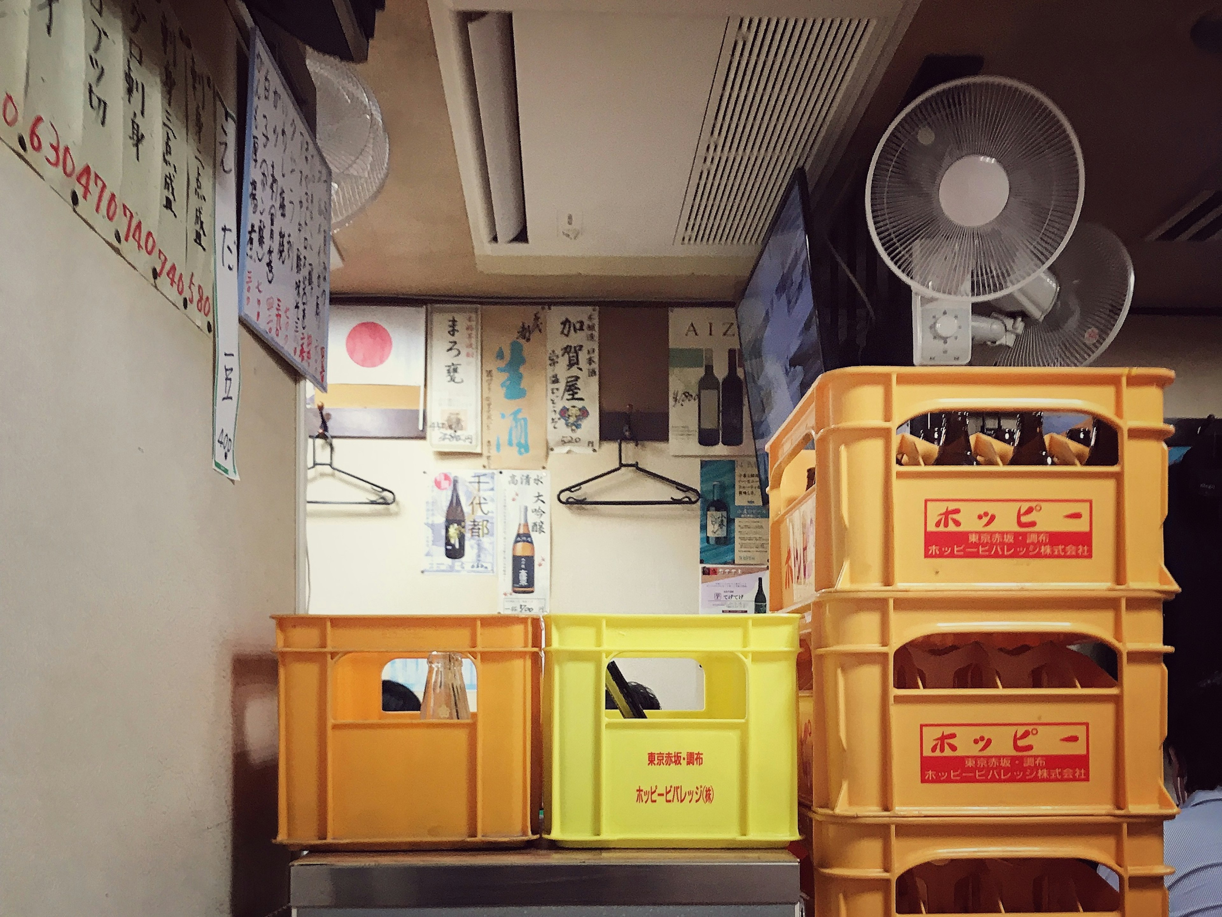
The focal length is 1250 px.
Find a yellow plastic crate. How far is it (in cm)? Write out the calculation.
Location: (932, 499)
Endpoints: (771, 495), (1163, 481)
Size in the image = √((1163 - 771)² + (495 - 481)²) = 392 px
Real size ≈ 47.3 cm
Distance from the camera = focal length × real size / size in the image = 1250 × 47.3 / 392 = 150.8 cm
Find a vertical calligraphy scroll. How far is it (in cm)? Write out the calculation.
Location: (226, 296)
Endpoints: (219, 98), (226, 476)
Size in the image = √((226 - 219)² + (476 - 98)²) = 378 px
Real size ≈ 46.9 cm
Distance from the camera = focal length × real size / size in the image = 1250 × 46.9 / 378 = 155.1 cm
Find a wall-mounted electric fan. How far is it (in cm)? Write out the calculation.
Location: (995, 230)
Endpoints: (929, 91), (1058, 365)
Size in the image = √((1058 - 929)² + (365 - 91)²) = 303 px
Real size ≈ 46.3 cm
Distance from the camera = focal length × real size / size in the image = 1250 × 46.3 / 303 = 191.0 cm
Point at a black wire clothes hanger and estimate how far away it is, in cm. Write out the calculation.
Location: (620, 466)
Endpoints: (557, 493), (699, 492)
Size in the image = √((699 - 557)² + (493 - 492)²) = 142 px
Real size ≈ 34.8 cm
Distance from the camera = focal length × real size / size in the image = 1250 × 34.8 / 142 = 306.3 cm
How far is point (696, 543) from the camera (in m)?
3.06
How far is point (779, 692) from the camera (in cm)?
150.1
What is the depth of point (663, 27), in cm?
194.0
